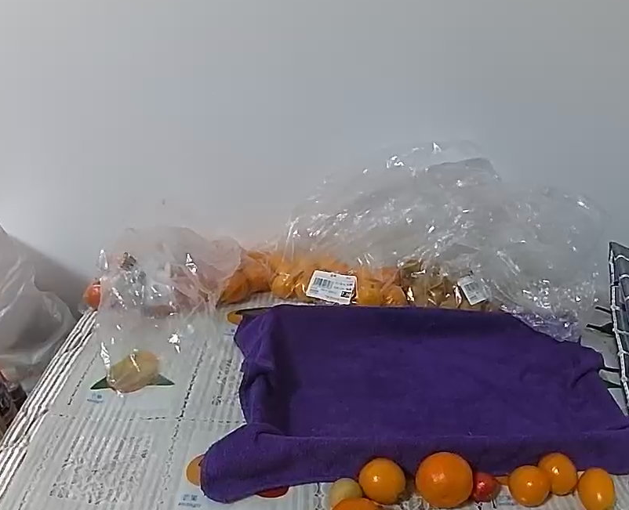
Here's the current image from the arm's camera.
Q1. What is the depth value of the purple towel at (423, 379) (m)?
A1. 0.452 m.

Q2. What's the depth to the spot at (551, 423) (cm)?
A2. 39.0 cm.

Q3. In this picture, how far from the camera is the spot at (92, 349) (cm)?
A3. 50.3 cm.

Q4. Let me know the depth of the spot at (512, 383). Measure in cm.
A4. 44.7 cm.

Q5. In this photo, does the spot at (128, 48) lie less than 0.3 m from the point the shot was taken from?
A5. No.

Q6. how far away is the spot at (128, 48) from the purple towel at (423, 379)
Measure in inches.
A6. 22.3 in.

